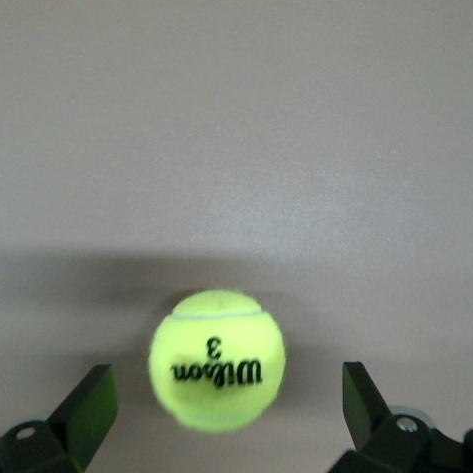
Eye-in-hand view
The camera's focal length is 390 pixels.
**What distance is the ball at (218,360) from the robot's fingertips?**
0.8cm.

